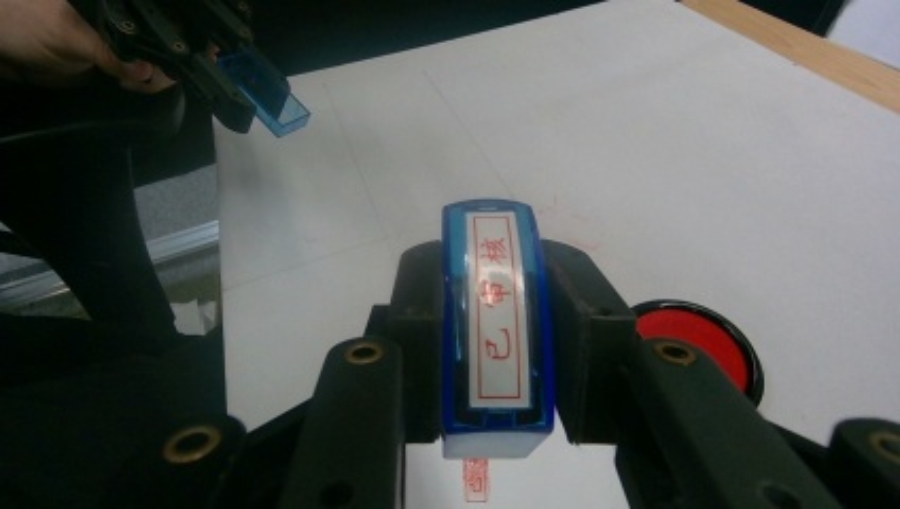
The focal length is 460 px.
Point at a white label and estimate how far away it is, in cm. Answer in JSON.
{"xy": [497, 310], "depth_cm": 8.6}
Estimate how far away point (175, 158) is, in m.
1.19
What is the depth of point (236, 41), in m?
0.26
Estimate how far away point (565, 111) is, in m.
0.38
